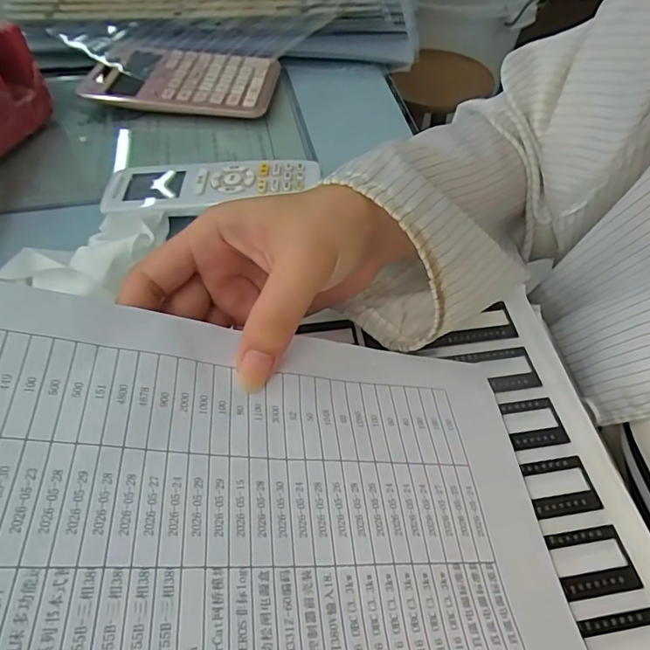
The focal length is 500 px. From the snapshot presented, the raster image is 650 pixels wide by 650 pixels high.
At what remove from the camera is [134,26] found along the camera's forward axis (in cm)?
54.0

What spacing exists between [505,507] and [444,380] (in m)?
0.07

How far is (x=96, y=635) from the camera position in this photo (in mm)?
141

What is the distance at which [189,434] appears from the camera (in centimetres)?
19.2

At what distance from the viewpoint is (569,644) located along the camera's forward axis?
192 mm

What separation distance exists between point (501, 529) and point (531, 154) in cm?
24.5

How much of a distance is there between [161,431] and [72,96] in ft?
1.48

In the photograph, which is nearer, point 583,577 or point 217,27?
point 583,577

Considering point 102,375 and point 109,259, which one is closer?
point 102,375

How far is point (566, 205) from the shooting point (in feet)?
0.99

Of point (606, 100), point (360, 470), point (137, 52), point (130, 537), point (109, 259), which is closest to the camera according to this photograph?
point (130, 537)

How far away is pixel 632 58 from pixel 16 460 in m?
0.32

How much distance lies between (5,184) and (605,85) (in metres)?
0.43

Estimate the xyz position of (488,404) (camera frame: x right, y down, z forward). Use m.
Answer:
(0.083, 0.041, 0.256)

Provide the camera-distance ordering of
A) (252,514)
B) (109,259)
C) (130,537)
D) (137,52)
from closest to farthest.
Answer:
(130,537)
(252,514)
(109,259)
(137,52)

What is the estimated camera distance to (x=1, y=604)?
5.41 inches

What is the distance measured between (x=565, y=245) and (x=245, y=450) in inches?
9.97

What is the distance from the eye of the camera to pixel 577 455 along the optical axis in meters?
0.24

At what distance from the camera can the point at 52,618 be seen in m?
0.14

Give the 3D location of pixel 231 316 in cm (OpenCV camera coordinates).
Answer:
(-4.6, -0.4, 25.0)

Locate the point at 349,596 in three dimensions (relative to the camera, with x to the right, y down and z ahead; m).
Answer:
(0.008, 0.094, 0.174)

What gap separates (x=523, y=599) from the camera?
19.5 centimetres

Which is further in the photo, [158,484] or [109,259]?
[109,259]
